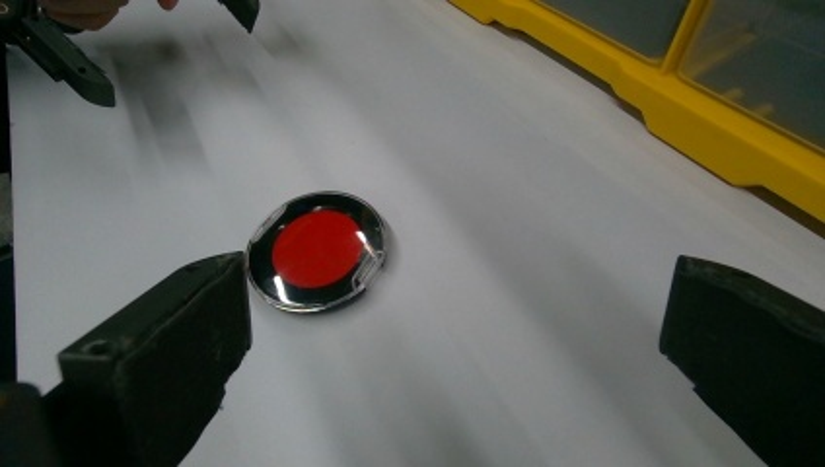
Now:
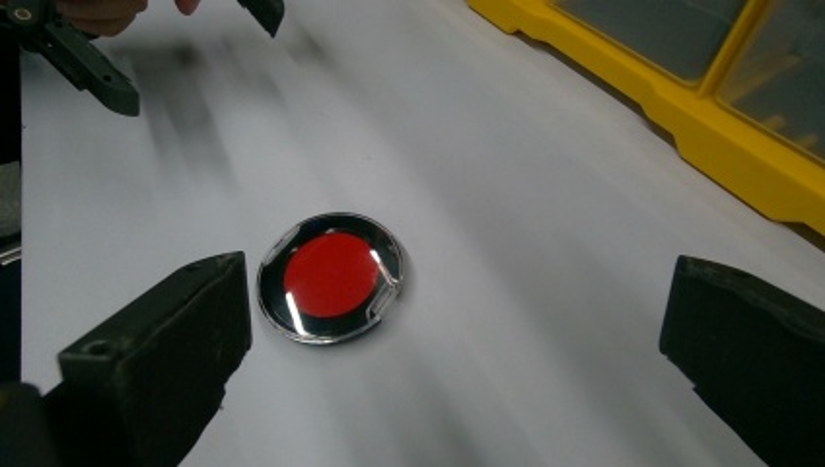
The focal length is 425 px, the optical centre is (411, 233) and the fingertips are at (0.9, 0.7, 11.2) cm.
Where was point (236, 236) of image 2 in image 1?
[222, 218]
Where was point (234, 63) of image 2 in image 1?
[216, 57]
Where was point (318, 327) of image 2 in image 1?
[304, 297]
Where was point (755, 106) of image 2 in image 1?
[716, 79]
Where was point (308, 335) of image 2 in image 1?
[294, 304]
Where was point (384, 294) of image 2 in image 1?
[368, 264]
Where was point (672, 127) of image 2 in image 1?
[640, 103]
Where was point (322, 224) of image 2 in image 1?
[309, 203]
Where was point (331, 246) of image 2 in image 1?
[318, 223]
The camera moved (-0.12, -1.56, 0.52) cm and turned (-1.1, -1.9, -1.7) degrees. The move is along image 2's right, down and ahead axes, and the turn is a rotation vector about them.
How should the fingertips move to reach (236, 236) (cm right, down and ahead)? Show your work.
Same point in image 1: (222, 218)
Lens distortion: small
Corrected for the turn = (222, 218) rotated by (1.1, 1.9, 1.7) degrees = (239, 205)
Parallax in y = 205 - 236 = -31 px
Pixels from centre = 205 - 233 = -28 px
Depth = (focal length × move down - pixels from centre × move ahead) / parallax = (425 × (-1.56) - (-28) × 0.52) / (-31) = (-663 - (-14.56)) / (-31) = -648.44 / (-31) = 20.9 cm
Right of the camera = (x - centre x) × depth / focal length = (236 - 411) × 20.9 / 425 = -8.6 cm
Down from the camera = (y - centre y) × depth / focal length = (236 - 233) × 20.9 / 425 = 0.1 cm
From the fingertips = (right, down, depth) - fingertips = (-8.6, 0.1, 20.9) - (0.9, 0.7, 11.2) = (-9.5, -0.6, 9.7) cm
Between the fingers? no
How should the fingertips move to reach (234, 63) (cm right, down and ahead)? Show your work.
Same point in image 1: (216, 57)
Lens distortion: small
Corrected for the turn = (216, 57) rotated by (1.1, 1.9, 1.7) degrees = (237, 44)
Parallax in y = 44 - 63 = -19 px
Pixels from centre = 44 - 233 = -189 px
Depth = (focal length × move down - pixels from centre × move ahead) / parallax = (425 × (-1.56) - (-189) × 0.52) / (-19) = (-663 - (-98.28)) / (-19) = -564.72 / (-19) = 29.7 cm
Right of the camera ≈ -12.5 cm
Down from the camera ≈ -12.0 cm
From the fingertips = (right, down, depth) - fingertips = (-12.5, -12.0, 29.7) - (0.9, 0.7, 11.2) = (-13.4, -12.7, 18.5) cm
Between the fingers? no
